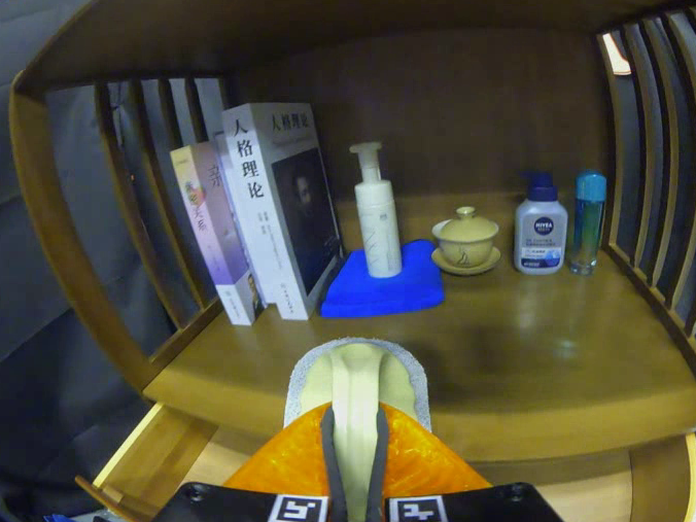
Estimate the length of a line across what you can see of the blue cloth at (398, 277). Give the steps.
Actual size ~ 13.0 cm
Edges: (329, 290), (439, 271)
Size in the image = sqrt((439 - 329)**2 + (290 - 271)**2) = 112 px
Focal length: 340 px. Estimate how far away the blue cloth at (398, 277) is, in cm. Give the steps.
Depth = focal length * actual size / size in the image = 340 * 13.0 / 112 = 39.5 cm
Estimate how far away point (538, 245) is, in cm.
35.5
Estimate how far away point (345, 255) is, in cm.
50.0
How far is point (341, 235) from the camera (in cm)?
50.3
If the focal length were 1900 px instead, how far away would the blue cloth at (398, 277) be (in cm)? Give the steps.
Depth = focal length * actual size / size in the image = 1900 * 13.0 / 112 = 220.5 cm
